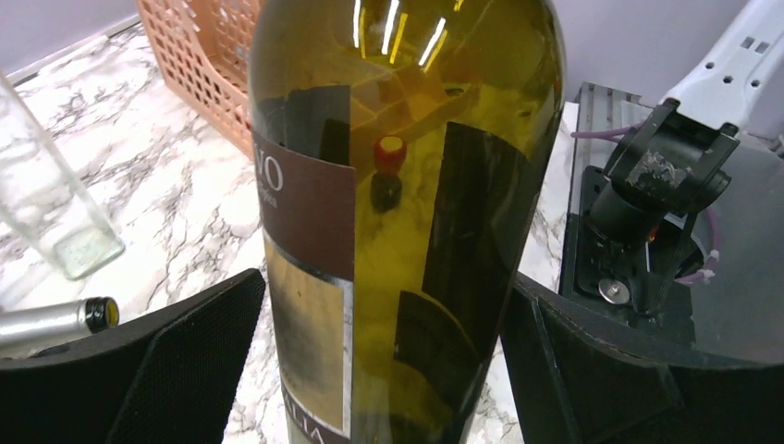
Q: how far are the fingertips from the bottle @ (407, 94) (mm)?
88
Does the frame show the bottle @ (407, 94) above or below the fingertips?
above
